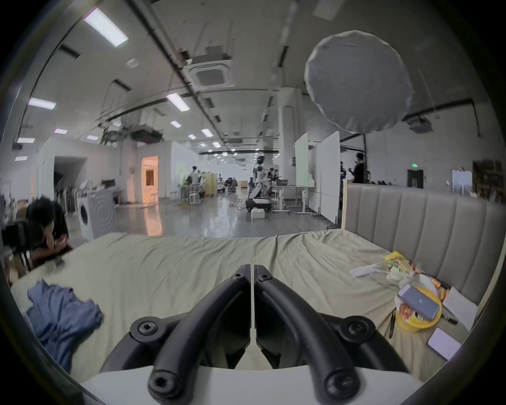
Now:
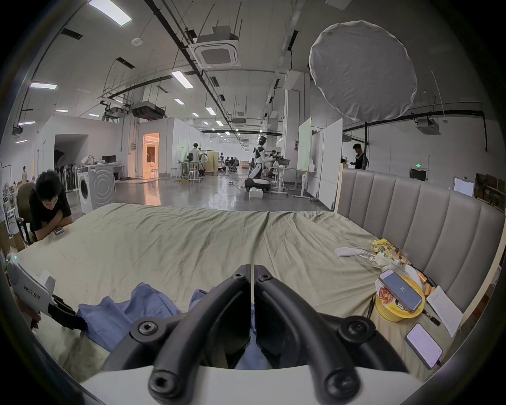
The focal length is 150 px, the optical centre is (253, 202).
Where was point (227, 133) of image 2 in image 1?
[224, 154]
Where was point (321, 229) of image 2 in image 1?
[332, 250]
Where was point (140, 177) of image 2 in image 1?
[140, 202]
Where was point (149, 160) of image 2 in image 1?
[148, 183]
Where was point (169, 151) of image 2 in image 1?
[168, 175]
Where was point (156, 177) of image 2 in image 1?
[156, 201]
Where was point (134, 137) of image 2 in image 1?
[132, 161]
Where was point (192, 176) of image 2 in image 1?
[192, 199]
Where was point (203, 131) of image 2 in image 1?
[200, 153]
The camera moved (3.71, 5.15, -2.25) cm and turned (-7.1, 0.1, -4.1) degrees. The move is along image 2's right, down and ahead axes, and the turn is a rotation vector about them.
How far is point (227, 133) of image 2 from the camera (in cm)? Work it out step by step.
Same point in image 1: (224, 154)
Lens distortion: too large to triangulate
Depth by eye ≈ 694.0 cm
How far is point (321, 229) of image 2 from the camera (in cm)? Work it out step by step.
Same point in image 1: (332, 250)
Lens distortion: too large to triangulate
Depth by eye ≈ 74.7 cm
